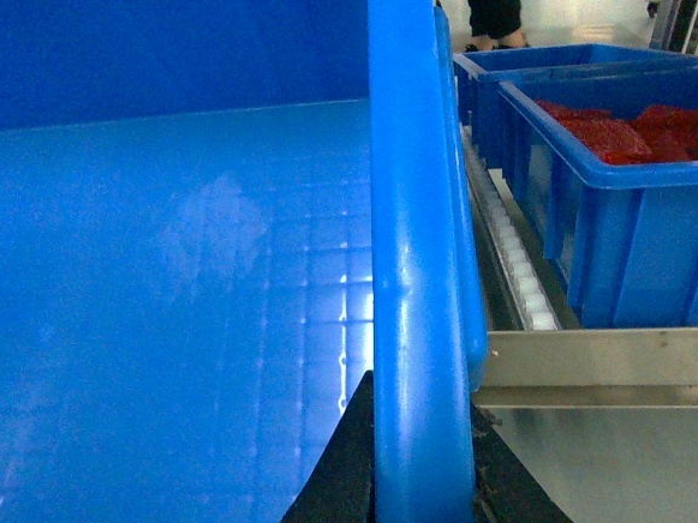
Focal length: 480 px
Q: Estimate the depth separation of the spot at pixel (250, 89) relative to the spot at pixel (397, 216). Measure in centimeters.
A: About 20.3 centimeters
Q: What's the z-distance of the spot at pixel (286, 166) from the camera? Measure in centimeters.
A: About 29.6 centimeters
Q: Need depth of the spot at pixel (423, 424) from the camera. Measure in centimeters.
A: About 7.4 centimeters
